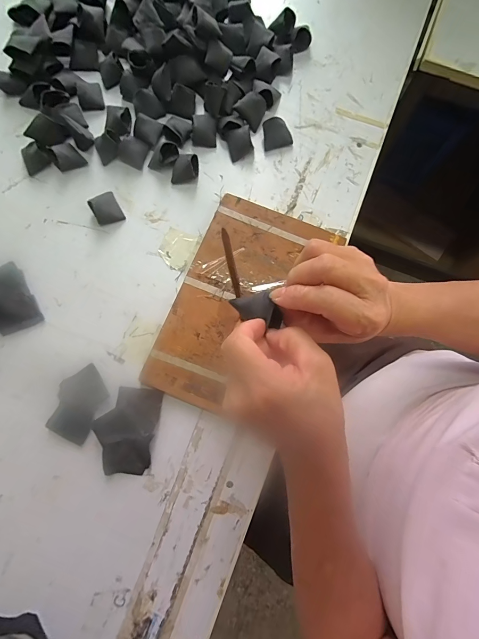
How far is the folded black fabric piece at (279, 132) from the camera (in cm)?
45.1
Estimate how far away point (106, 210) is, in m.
0.421
